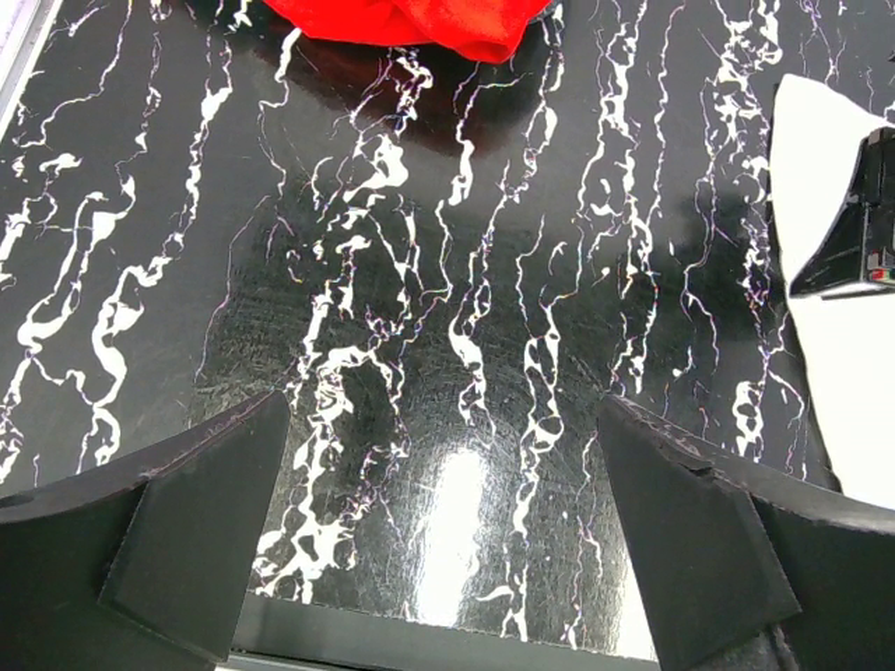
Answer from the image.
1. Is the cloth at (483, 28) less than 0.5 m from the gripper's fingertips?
yep
